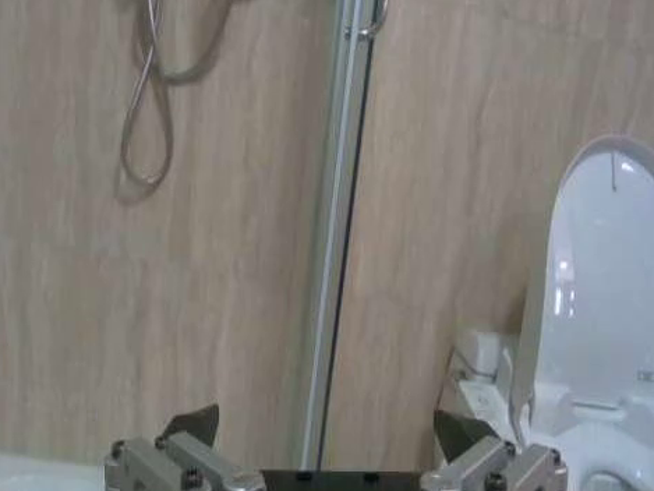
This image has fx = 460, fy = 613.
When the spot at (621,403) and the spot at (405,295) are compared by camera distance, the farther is the spot at (405,295).
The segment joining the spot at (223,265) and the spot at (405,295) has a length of 47.2 cm.
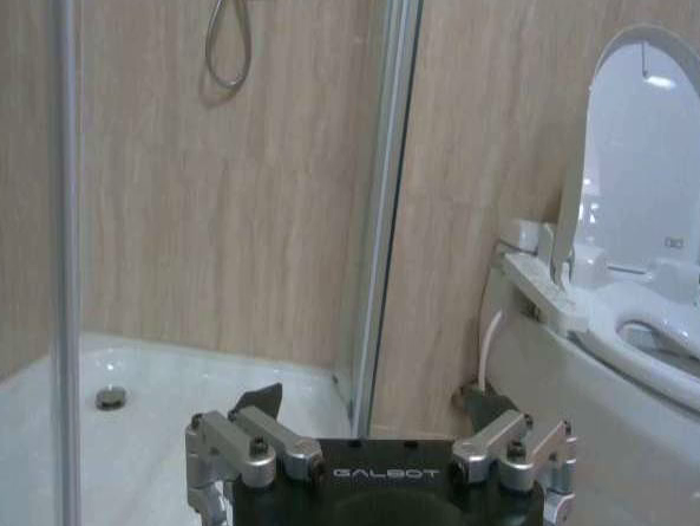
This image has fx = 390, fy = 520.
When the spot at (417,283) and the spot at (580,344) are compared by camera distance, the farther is the spot at (417,283).
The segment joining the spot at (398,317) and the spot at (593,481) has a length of 57.2 cm.
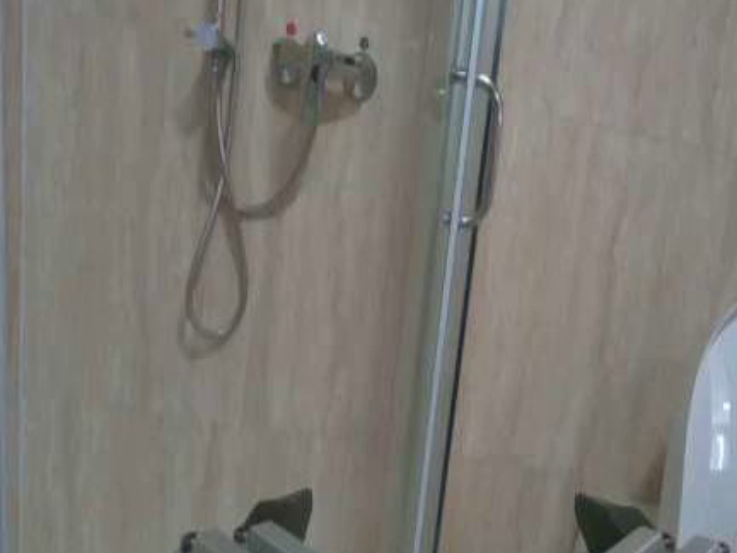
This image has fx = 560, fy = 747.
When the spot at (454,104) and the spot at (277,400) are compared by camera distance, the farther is the spot at (277,400).
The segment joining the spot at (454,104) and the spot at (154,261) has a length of 68.7 cm.
